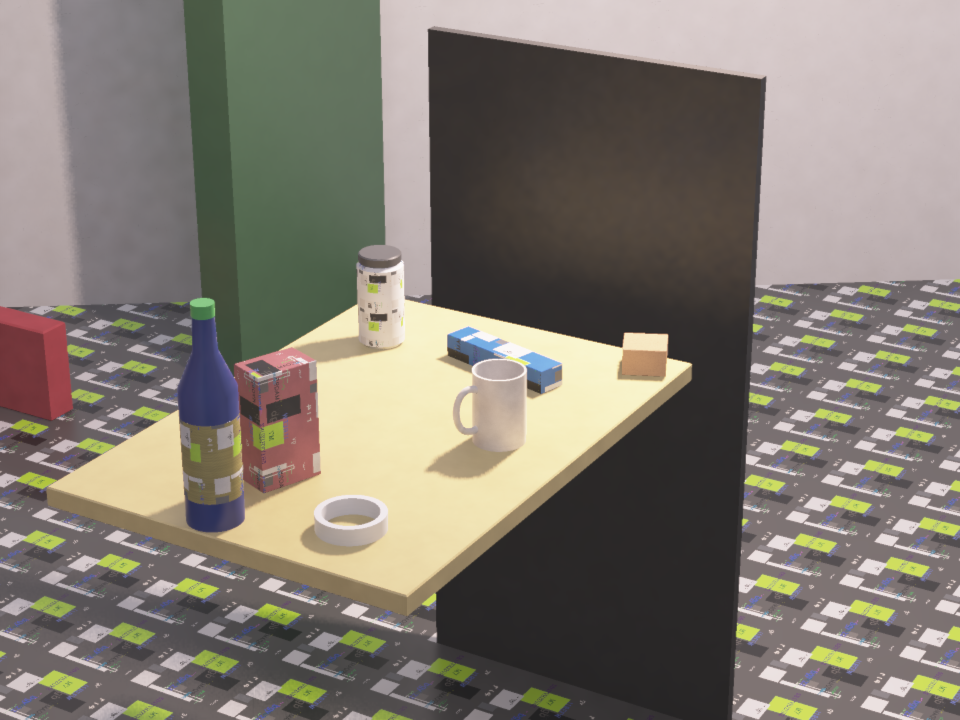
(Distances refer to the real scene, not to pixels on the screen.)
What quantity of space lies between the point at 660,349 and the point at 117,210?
2545 millimetres

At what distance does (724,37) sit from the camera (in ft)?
17.06

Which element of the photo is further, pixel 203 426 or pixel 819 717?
pixel 819 717

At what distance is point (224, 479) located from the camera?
2.60 metres

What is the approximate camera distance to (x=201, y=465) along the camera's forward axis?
259.1 cm

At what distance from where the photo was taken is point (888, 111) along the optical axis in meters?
5.31

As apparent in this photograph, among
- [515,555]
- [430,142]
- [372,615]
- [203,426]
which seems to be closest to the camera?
[203,426]

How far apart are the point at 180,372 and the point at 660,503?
1.84 meters

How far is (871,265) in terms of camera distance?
5.48 metres

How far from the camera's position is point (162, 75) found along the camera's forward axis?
5.14 m

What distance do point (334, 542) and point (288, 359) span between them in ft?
0.88

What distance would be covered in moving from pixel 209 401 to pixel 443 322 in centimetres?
76.6

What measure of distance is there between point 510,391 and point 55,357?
6.998 feet

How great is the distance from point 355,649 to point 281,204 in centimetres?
139.2

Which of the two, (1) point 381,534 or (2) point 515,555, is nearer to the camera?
(1) point 381,534

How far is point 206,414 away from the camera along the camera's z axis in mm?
2562

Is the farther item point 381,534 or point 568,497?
point 568,497

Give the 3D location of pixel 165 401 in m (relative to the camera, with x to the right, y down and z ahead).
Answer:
(-0.735, 0.097, 4.820)

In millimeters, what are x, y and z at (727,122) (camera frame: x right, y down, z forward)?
(378, -363, 3148)

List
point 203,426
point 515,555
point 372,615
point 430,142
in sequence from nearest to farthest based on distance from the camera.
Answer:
point 203,426 → point 430,142 → point 515,555 → point 372,615

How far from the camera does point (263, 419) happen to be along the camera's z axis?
268.6 cm

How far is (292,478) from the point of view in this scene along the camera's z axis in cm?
274.8

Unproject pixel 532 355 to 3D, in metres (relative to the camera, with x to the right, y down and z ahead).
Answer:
(0.078, -0.007, 3.050)
